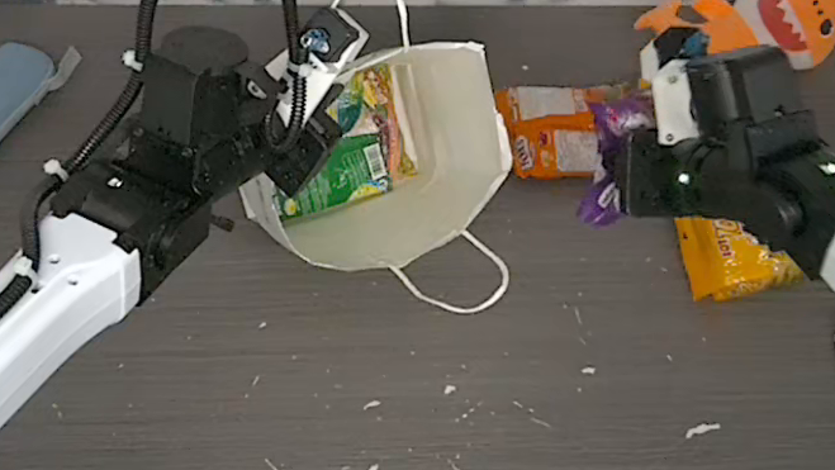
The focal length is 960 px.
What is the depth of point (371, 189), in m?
1.03
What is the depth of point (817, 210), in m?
0.56
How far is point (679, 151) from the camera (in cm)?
72.2
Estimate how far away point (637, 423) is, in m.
0.88
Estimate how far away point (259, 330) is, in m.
0.95
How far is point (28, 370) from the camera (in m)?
0.52
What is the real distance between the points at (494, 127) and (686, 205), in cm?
18.4
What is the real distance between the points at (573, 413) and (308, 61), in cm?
45.7
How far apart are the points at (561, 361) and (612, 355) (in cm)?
5.0
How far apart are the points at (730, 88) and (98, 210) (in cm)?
41.4
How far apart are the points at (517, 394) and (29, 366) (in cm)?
53.2
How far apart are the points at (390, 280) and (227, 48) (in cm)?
26.5
